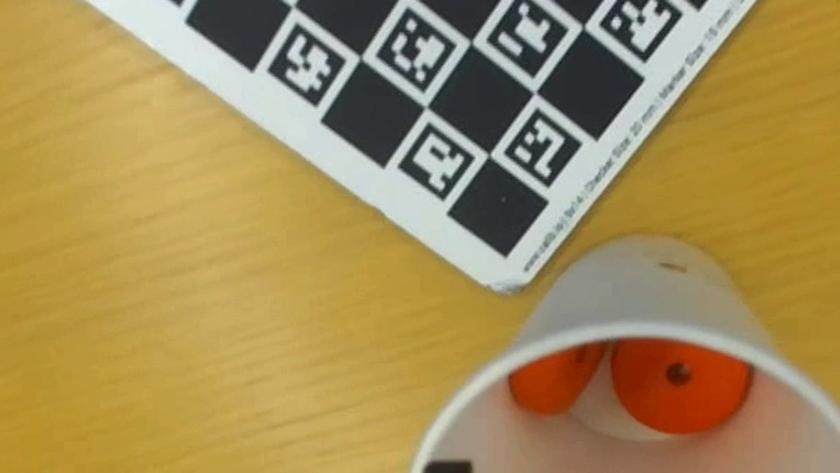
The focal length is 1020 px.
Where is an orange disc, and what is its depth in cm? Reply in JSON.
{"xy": [680, 381], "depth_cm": 27.9}
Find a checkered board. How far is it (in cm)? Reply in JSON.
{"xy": [458, 13], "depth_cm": 25.3}
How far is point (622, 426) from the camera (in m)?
0.301
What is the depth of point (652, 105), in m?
0.261
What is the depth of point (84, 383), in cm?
31.4
